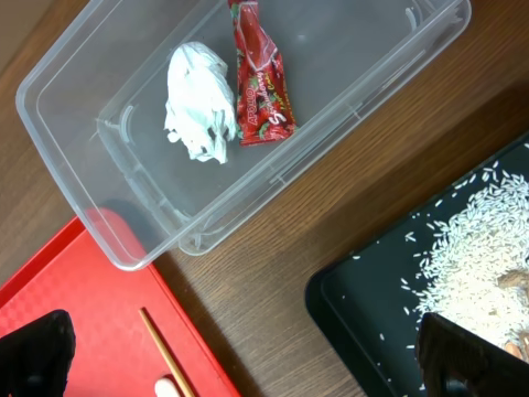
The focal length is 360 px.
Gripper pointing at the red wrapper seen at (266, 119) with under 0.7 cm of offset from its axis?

No

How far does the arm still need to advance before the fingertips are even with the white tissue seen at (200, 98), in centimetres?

25.4 cm

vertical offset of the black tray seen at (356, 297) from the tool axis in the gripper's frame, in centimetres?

Down: 13.3 cm

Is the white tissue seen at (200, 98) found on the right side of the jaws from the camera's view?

No

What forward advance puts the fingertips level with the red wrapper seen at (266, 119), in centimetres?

23.9 cm

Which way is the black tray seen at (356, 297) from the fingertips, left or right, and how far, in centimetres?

Right: 9.4 cm

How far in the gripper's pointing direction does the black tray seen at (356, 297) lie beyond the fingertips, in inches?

6.7 in

